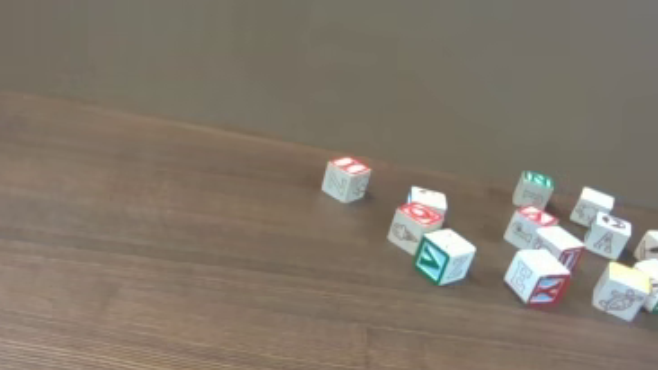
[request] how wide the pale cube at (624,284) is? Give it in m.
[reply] 0.034 meters
